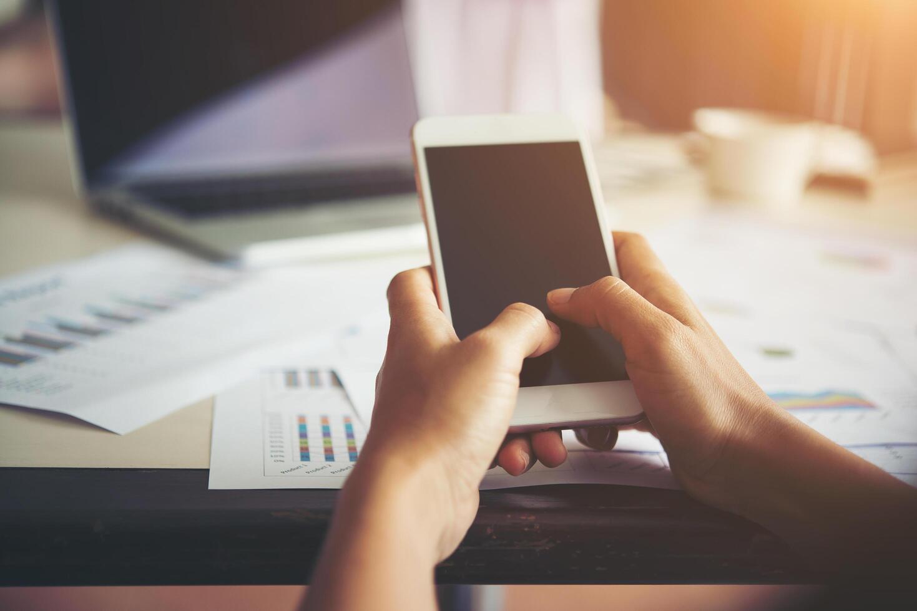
* **3D dist the white coffee cup near x=756, y=154 to the laptop keyboard near x=271, y=192:** 40.1cm
* **the white coffee cup range from camera:** 79.1cm
* **which farther the laptop keyboard or pixel x=161, y=523:** the laptop keyboard
* **pixel x=160, y=401 distance from lens:** 43.8cm
* **camera-to-pixel x=490, y=254 distance:** 44.4cm
* **depth to pixel x=750, y=413:** 38.6cm
